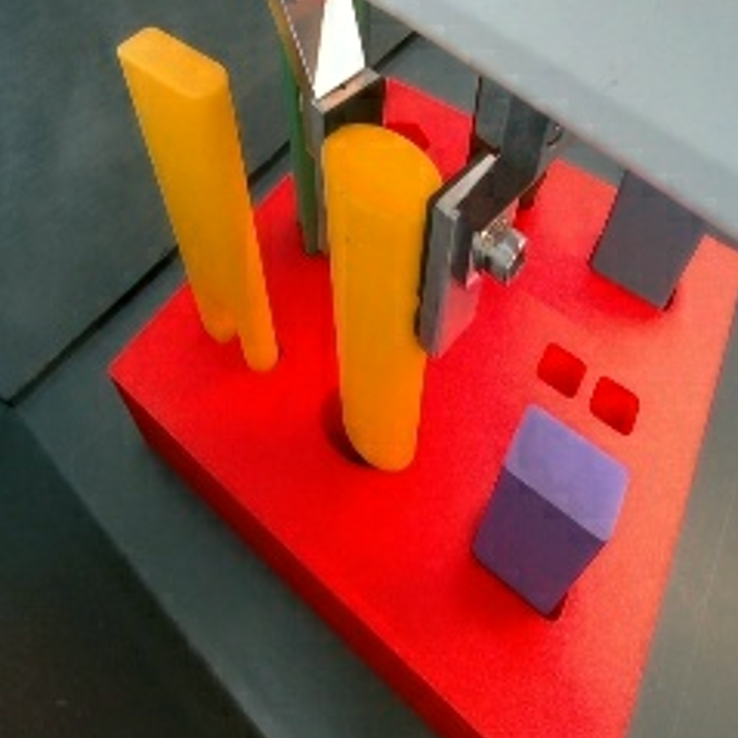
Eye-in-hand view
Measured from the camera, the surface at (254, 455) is 199 millimetres away.
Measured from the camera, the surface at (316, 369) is 220 millimetres away.
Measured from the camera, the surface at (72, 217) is 283 millimetres away.
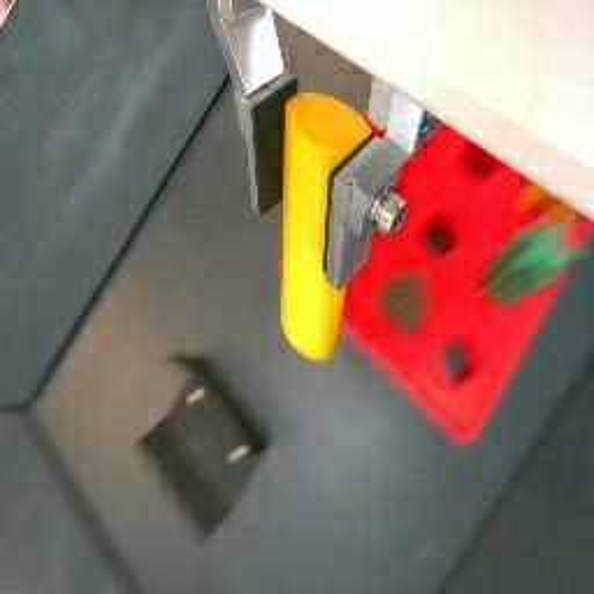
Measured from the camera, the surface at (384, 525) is 392 millimetres away.
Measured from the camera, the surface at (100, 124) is 455 millimetres away.
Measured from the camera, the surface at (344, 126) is 126 millimetres away.
